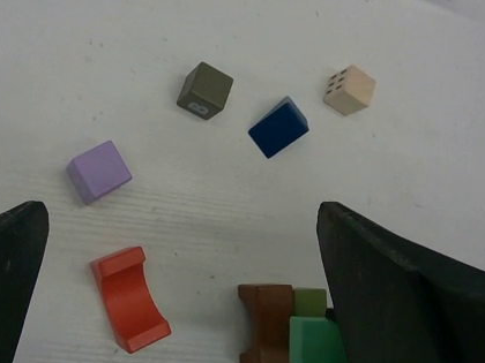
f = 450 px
From the camera's view, which side of the purple cube located at x=99, y=172, right or left, is farther from the gripper? Left
Suppose the picture is reflected across a vertical line. Would the dark olive cube located at x=204, y=90 then sit to the right or left of the red-orange arch block located at x=131, y=299? Left
If the photo were rotated 180 degrees, which side of the red-orange arch block located at x=131, y=299 would the dark olive cube located at x=204, y=90 be on, left or right? Left
Moving the center of a region of interest from the beige cube located at x=348, y=90 over to the purple cube located at x=99, y=172, is the horizontal move to the left or right? Left
